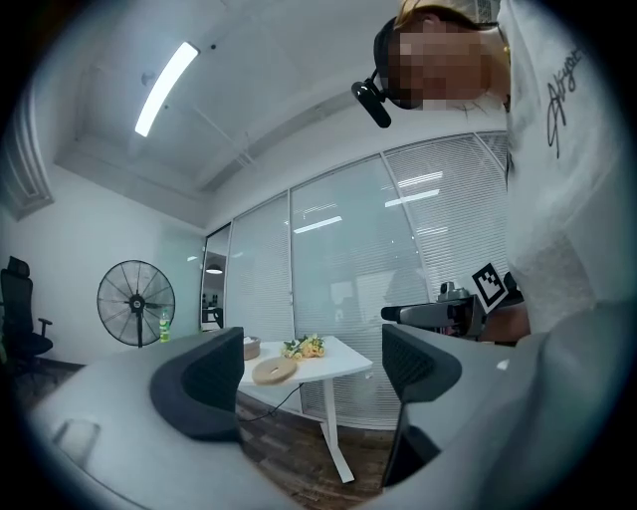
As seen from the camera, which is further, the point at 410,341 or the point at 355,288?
the point at 355,288

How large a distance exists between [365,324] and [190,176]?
12.411 ft

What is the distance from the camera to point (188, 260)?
2.076 m

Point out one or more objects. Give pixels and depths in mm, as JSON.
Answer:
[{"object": "white table", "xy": [338, 360], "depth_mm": 601}]

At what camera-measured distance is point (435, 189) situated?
3.247 ft

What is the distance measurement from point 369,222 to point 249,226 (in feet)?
5.004

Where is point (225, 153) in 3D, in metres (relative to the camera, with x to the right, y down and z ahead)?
(-1.537, -1.629, 1.943)

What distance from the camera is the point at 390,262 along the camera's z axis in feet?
3.401

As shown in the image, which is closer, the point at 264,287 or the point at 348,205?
the point at 348,205

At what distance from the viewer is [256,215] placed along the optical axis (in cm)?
187.3

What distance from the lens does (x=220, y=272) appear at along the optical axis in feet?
6.753

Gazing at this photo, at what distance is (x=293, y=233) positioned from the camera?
1.502 m

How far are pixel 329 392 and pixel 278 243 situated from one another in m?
1.366

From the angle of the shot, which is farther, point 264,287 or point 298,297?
point 264,287

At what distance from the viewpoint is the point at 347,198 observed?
132.3 cm

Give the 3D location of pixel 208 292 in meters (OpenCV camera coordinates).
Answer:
(-1.879, 0.654, 2.159)

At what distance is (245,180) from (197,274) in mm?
1819

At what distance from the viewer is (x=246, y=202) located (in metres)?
2.024
